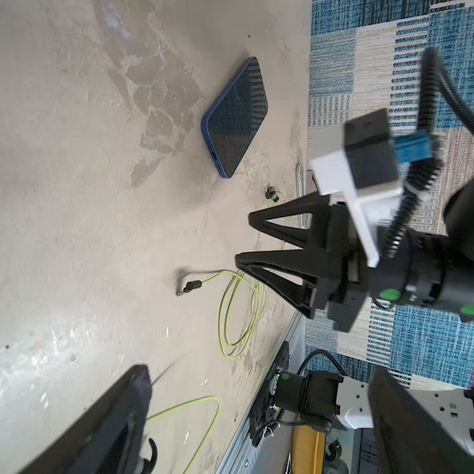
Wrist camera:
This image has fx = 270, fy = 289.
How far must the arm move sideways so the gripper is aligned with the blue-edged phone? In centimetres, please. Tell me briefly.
Around 3.4 centimeters to the left.
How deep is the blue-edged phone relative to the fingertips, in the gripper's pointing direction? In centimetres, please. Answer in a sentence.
I'd say 24.8 centimeters.
